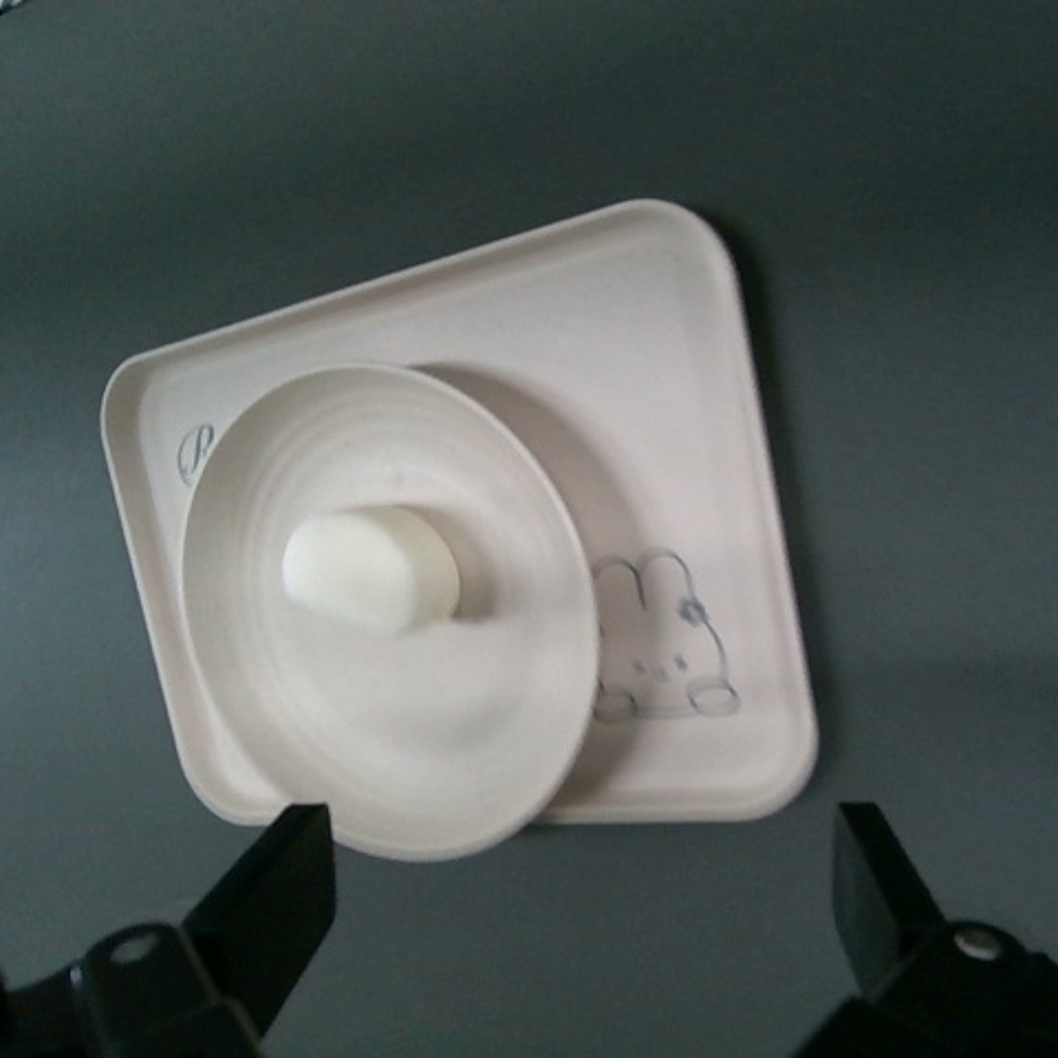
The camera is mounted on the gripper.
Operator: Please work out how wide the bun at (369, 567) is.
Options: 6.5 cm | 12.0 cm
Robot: 6.5 cm
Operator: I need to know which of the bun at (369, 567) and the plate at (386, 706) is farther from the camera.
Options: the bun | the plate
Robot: the plate
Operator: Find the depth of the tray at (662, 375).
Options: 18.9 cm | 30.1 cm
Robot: 30.1 cm
